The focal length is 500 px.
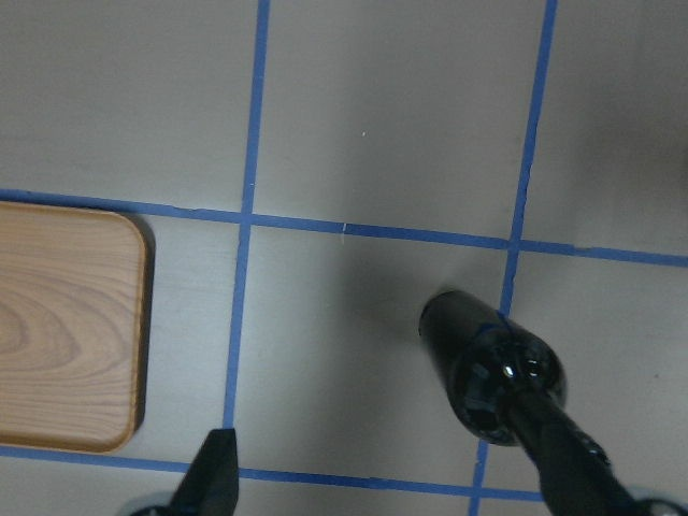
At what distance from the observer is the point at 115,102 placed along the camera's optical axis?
0.429m

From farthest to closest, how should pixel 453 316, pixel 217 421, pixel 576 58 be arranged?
pixel 217 421
pixel 576 58
pixel 453 316

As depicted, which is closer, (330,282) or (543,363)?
(543,363)

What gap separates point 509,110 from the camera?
43.5 centimetres

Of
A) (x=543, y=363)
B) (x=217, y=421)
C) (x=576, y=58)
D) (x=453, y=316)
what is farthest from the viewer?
(x=217, y=421)

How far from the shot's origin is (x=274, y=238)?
1.460ft

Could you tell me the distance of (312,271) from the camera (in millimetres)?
449

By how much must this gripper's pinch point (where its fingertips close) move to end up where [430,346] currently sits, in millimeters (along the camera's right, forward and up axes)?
(53, 235, -13)

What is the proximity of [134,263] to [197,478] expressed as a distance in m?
0.364

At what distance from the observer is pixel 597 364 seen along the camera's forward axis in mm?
464

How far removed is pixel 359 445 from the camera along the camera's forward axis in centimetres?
47.0

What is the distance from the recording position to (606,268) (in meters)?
0.453

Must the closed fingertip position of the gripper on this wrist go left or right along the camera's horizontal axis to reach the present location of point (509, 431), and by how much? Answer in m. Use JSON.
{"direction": "right", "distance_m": 0.076}

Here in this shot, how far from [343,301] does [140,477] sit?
25.7 centimetres

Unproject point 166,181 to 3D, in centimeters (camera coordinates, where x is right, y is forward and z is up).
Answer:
(-16.1, 43.7, 6.7)

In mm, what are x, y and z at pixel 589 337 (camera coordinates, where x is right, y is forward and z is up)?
(223, 461, -74)

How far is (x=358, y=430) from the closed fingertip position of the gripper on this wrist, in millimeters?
325

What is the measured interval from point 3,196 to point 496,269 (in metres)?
0.443

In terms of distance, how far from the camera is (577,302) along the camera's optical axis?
45.7 centimetres

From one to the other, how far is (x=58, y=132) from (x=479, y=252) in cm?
38.5

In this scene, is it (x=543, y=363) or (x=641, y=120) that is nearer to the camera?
(x=543, y=363)

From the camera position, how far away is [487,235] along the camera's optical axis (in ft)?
1.470

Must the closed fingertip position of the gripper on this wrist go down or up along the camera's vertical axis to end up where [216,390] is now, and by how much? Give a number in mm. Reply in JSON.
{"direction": "down", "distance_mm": 66}

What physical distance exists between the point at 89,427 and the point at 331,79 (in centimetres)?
38.7

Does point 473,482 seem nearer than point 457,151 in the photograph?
No

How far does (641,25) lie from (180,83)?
15.81 inches

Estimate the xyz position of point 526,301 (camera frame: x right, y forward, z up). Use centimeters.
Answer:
(16.3, 45.6, -4.1)
